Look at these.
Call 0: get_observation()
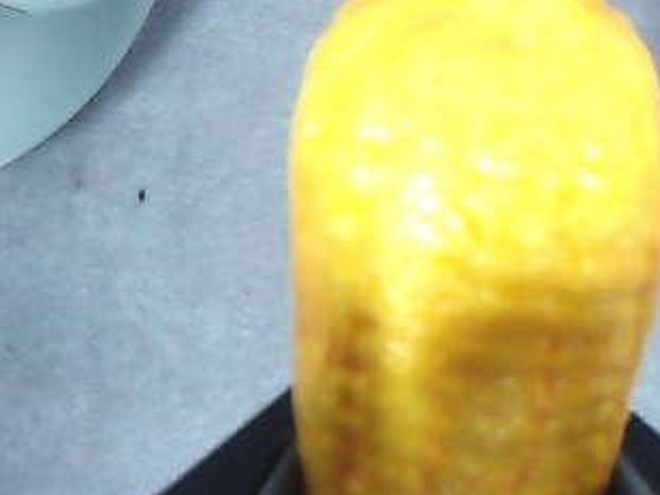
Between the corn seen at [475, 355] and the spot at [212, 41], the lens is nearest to the corn seen at [475, 355].
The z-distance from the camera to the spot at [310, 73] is 9.7 cm.
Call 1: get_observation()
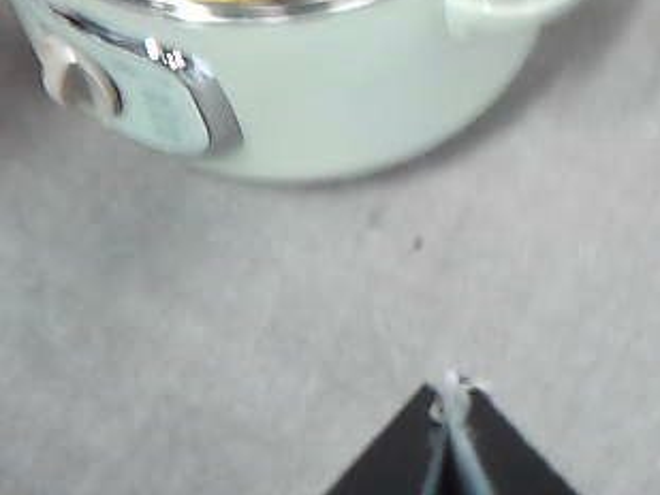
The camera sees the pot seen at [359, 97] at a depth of 39.0 cm.
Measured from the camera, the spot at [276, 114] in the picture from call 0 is 37.4 cm away.
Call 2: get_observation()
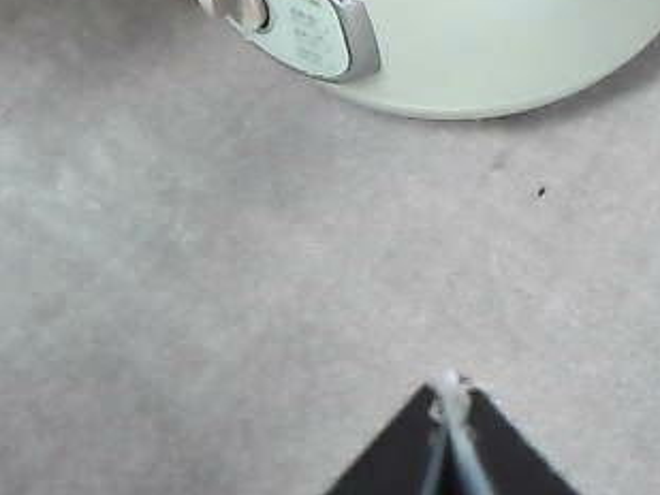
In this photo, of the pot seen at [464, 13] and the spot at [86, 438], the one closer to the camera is the pot seen at [464, 13].
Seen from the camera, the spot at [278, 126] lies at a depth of 47.4 cm.
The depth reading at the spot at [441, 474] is 10.7 cm.
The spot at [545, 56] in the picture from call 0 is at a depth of 8.8 cm.
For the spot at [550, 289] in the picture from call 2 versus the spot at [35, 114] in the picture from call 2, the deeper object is the spot at [35, 114] in the picture from call 2.
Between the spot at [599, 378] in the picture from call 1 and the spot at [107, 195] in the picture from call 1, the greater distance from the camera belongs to the spot at [107, 195] in the picture from call 1.
